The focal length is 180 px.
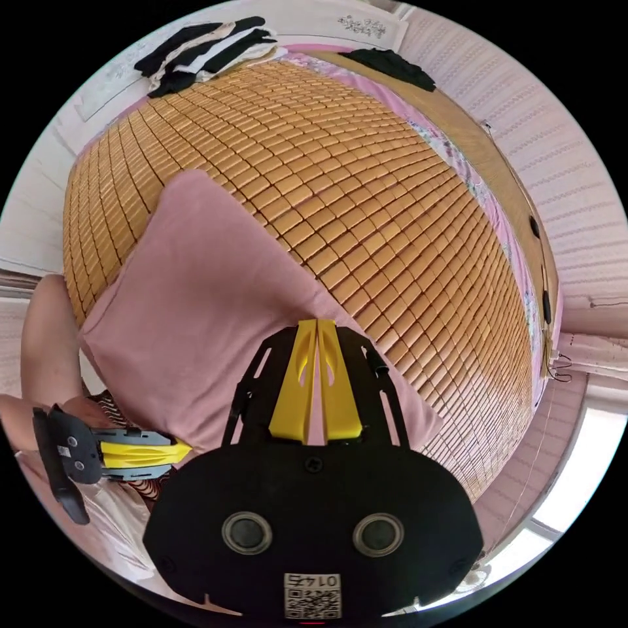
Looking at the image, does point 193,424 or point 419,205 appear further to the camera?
point 419,205

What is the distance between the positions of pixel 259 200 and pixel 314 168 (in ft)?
0.35

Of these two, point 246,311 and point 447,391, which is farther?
point 447,391

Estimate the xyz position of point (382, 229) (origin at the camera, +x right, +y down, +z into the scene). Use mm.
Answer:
(104, -142, 254)

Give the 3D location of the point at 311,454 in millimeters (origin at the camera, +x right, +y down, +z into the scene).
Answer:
(-1, 40, 47)

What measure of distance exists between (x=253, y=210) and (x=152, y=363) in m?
0.24

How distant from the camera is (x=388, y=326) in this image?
0.829 feet

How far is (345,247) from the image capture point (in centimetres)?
24.2

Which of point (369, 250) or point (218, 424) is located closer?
point (218, 424)

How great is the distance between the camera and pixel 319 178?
0.23 meters

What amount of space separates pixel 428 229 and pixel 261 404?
0.36 meters

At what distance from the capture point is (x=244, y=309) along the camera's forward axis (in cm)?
19.5

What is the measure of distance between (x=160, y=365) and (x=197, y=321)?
80 millimetres

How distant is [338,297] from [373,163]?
0.887ft

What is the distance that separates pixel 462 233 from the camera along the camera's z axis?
28.9cm

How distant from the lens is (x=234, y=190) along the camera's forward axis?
211 mm

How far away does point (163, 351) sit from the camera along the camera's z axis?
0.583ft

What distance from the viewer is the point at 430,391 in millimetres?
263

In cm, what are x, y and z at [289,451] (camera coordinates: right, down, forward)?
(-0.8, 4.0, 4.7)

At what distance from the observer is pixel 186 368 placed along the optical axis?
0.18 metres

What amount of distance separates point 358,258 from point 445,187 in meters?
0.33
